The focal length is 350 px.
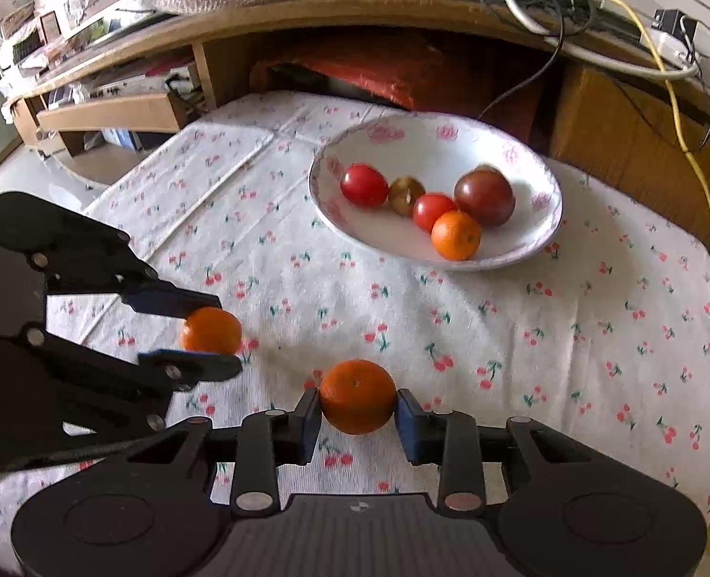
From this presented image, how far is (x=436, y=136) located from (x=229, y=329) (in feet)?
0.78

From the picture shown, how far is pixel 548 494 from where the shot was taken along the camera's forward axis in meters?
0.05

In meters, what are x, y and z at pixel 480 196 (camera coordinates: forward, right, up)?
(0.210, 0.079, 0.059)

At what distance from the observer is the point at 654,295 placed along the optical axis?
19.5 cm

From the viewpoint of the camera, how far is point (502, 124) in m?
0.37

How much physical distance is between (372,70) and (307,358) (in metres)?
0.31

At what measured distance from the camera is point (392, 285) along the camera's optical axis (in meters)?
0.22

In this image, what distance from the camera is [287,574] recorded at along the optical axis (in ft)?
0.12

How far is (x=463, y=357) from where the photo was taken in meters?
0.19

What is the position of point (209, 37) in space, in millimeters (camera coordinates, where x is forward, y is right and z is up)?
(298, -161, 281)

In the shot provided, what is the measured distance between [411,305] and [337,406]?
0.09 m

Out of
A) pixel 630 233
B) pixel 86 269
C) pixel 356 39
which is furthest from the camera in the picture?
pixel 356 39

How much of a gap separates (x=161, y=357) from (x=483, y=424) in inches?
6.08

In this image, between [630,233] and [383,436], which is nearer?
[383,436]

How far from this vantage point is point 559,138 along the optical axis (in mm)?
275

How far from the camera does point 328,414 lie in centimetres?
13.6

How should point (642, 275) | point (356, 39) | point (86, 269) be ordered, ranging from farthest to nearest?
point (356, 39), point (642, 275), point (86, 269)

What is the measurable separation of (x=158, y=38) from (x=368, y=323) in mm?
390

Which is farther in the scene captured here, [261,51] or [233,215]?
[261,51]

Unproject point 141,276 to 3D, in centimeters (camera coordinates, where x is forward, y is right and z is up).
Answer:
(15.1, -10.4, 0.7)

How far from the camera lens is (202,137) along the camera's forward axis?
0.34 metres

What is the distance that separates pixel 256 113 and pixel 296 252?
0.23 metres

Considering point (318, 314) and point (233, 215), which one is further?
point (233, 215)
